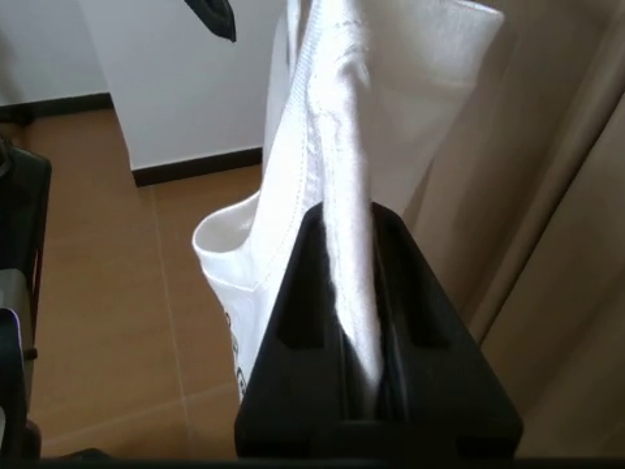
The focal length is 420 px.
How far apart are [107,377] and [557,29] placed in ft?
4.660

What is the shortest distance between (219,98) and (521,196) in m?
1.391

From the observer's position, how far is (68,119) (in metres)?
2.337

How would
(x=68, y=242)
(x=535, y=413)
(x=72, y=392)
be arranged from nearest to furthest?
1. (x=535, y=413)
2. (x=72, y=392)
3. (x=68, y=242)

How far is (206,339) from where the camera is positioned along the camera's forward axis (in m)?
1.394

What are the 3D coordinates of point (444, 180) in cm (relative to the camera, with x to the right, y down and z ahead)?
(33.4, -13.6, 104.7)

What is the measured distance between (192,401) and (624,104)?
1244 millimetres

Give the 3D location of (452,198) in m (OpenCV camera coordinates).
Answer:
(0.345, -0.088, 1.020)

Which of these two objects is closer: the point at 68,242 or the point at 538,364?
the point at 538,364

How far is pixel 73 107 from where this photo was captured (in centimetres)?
224.9

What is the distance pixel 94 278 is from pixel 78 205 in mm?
463

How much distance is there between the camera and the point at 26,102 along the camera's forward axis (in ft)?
7.013

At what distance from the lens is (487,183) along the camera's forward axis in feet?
3.037

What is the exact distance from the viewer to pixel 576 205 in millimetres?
715

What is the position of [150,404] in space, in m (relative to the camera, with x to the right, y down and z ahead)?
(-0.475, 0.499, 1.219)

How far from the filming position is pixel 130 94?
1.718m

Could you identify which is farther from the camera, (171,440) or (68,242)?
(68,242)

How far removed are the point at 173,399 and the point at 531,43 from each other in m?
1.260

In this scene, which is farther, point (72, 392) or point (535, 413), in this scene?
point (72, 392)

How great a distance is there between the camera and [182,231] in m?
1.769

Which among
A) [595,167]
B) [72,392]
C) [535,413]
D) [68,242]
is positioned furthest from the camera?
[68,242]

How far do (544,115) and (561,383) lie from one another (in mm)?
560

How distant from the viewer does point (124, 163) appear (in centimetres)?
209.3
